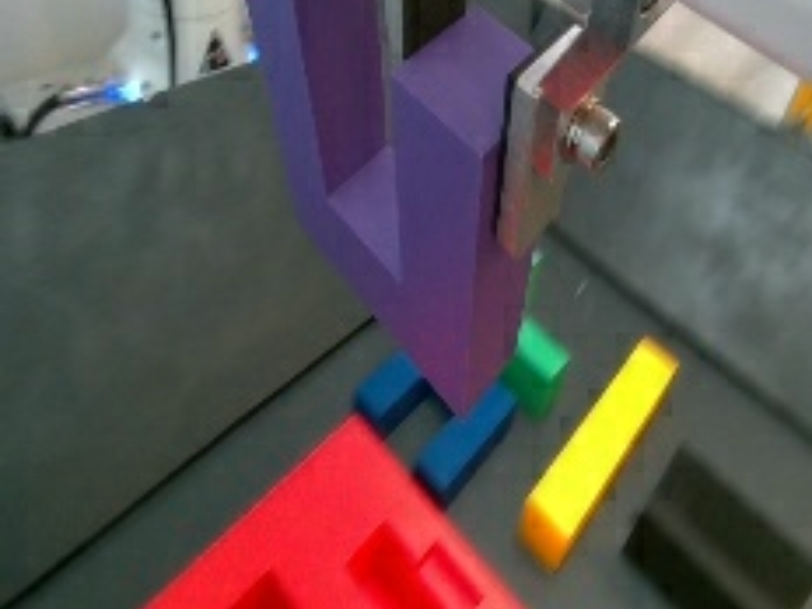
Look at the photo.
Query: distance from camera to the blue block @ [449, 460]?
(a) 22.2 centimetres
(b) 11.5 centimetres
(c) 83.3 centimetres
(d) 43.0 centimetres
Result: (d)
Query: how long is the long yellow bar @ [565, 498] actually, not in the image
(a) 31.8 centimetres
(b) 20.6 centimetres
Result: (b)
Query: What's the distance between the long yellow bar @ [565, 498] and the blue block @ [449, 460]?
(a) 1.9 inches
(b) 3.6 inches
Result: (b)
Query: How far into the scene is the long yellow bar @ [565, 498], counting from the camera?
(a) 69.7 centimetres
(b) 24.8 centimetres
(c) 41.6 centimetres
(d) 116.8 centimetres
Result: (c)
